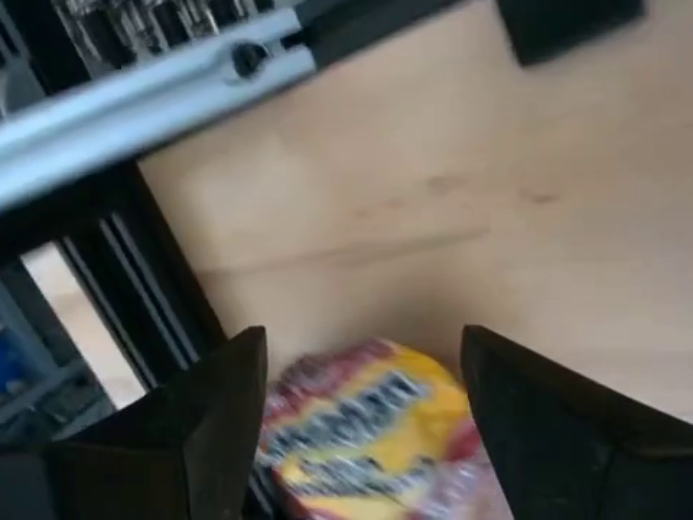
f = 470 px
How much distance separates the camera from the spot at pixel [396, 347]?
159 millimetres
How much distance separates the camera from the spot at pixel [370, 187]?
144 millimetres
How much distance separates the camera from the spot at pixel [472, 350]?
101 millimetres
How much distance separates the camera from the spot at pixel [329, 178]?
151 millimetres
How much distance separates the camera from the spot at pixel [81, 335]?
312 millimetres
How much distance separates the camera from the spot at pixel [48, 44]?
183 millimetres
